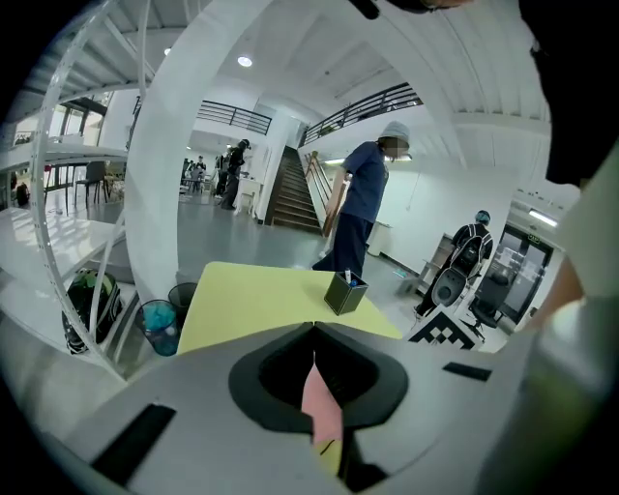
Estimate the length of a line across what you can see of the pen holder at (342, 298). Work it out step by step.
Real size ≈ 15.0 cm
Edge pixels: (334, 313), (354, 274)
Size in pixels = √((354 - 334)² + (313 - 274)²) = 44 px
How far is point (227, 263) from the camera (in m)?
0.513
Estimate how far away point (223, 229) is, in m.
1.885
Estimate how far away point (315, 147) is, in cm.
405.4
